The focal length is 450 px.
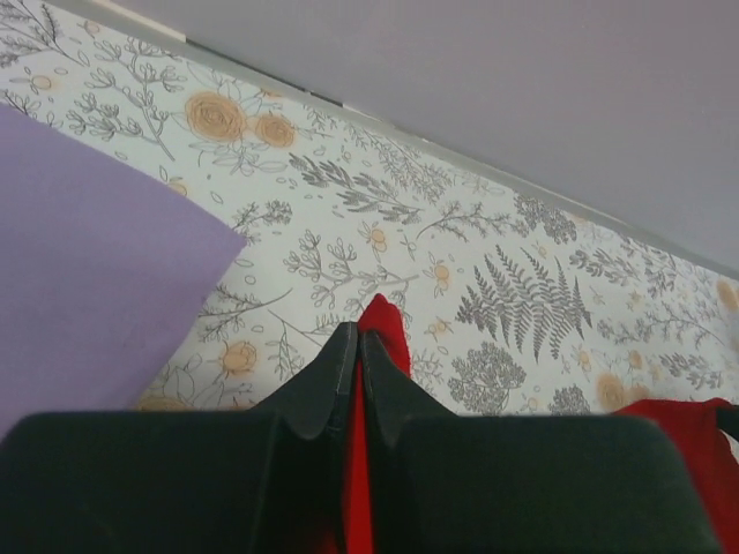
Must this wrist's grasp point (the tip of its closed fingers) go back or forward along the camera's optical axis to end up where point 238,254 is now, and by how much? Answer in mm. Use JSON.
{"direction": "forward", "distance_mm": 107}

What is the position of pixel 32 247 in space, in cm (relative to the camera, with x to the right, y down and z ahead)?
(-15.4, -1.6, 21.1)

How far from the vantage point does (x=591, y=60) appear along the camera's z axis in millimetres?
334

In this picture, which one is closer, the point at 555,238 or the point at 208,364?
the point at 208,364

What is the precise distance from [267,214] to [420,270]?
0.12 metres

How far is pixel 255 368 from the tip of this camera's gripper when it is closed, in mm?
126

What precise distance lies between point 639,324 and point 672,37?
25.5 centimetres

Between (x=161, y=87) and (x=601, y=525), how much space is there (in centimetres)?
33.1

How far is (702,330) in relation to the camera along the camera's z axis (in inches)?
19.42

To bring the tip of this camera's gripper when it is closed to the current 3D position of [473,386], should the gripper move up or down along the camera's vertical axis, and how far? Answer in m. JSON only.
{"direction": "down", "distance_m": 0.057}

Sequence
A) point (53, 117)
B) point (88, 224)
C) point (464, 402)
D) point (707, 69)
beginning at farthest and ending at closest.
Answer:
point (707, 69) > point (464, 402) > point (53, 117) > point (88, 224)

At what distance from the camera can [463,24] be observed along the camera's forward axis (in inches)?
12.32

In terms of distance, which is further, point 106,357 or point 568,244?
point 568,244

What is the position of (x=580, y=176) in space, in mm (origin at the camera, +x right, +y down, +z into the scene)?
(222, -106, 454)

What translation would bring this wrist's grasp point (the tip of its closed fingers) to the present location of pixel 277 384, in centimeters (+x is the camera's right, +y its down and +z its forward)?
(-4.6, 4.1, 11.0)

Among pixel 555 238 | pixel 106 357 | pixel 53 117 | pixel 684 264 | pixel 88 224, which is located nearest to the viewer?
pixel 106 357

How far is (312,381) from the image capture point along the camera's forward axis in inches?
3.73

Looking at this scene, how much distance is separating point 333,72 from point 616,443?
1.214 feet

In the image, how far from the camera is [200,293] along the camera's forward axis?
0.24 metres

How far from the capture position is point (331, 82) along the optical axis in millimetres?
363

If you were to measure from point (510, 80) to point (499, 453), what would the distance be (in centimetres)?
38.0

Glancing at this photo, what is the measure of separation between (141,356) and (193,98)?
0.586ft

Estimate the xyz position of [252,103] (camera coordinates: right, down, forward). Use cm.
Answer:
(-7.7, -12.6, 31.9)

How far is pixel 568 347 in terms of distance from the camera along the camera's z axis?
383 mm

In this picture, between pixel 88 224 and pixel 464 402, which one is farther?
pixel 464 402

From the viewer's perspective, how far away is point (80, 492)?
0.097ft

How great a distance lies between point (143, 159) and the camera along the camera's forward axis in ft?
0.88
